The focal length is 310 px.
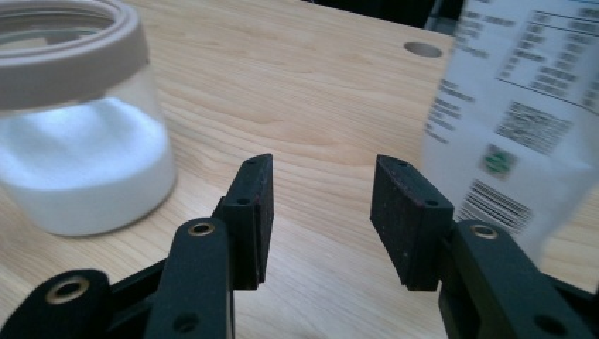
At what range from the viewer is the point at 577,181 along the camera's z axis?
0.11m

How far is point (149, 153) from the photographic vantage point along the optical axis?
6.21 inches

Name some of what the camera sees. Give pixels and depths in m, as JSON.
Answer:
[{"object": "carton", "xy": [524, 106], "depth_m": 0.122}, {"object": "jar", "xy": [76, 141], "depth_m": 0.134}]

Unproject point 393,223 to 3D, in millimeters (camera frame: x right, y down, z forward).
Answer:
(28, 16, 90)

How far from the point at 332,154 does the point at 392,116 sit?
8.0cm

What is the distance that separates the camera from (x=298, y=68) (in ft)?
1.04

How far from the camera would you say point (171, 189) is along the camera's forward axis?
183 millimetres

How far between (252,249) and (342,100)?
22.2 cm

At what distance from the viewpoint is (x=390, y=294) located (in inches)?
5.75

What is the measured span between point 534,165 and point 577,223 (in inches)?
4.35

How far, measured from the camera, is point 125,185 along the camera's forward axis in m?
0.15

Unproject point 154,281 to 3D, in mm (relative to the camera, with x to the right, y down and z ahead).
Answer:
(-33, 25, 69)

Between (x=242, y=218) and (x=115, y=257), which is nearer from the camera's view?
(x=242, y=218)

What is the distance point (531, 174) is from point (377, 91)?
19.1 cm

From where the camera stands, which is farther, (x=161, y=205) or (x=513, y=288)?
(x=161, y=205)

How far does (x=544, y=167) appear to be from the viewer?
0.12 meters

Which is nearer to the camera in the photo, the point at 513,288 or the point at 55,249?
the point at 513,288

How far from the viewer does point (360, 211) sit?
0.601ft
